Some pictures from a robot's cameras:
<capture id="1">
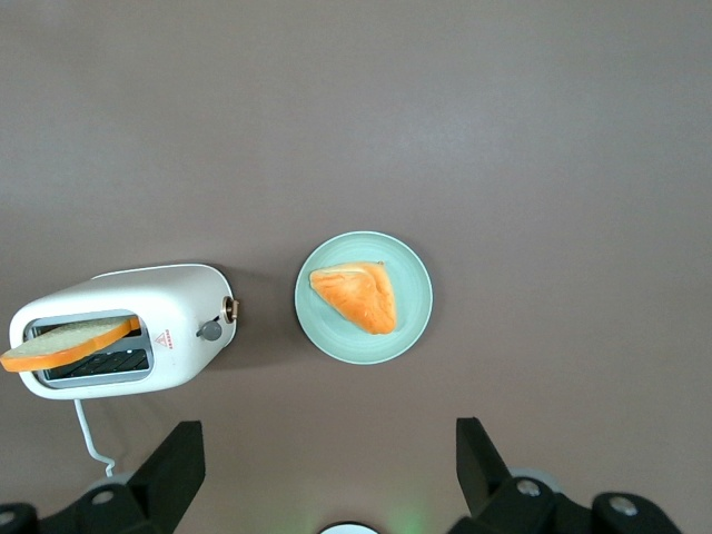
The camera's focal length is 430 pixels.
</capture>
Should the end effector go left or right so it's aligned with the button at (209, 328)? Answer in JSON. {"estimate": "left"}
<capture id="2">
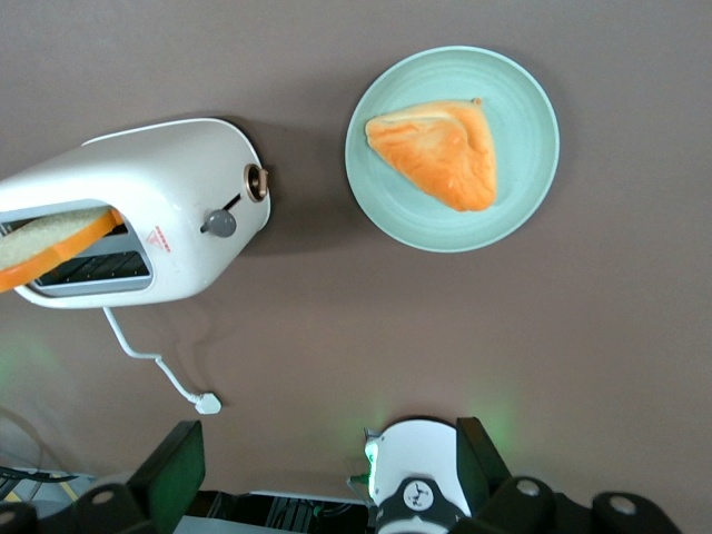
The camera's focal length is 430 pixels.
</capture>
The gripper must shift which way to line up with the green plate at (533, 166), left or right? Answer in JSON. {"estimate": "right"}
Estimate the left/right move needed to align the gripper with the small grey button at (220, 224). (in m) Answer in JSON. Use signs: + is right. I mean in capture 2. {"right_m": -0.105}
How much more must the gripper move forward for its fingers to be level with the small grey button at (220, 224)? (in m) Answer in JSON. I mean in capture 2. {"estimate_m": 0.201}
